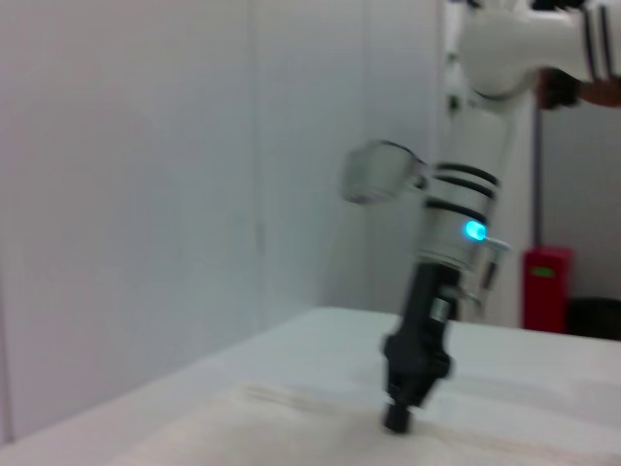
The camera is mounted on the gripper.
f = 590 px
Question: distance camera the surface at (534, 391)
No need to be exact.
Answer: 620 mm

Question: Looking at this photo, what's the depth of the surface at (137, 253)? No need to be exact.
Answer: 636 mm

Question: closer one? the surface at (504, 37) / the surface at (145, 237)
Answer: the surface at (504, 37)

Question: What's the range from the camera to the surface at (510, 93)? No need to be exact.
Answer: 515 mm

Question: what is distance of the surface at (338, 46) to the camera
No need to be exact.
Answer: 1033 mm

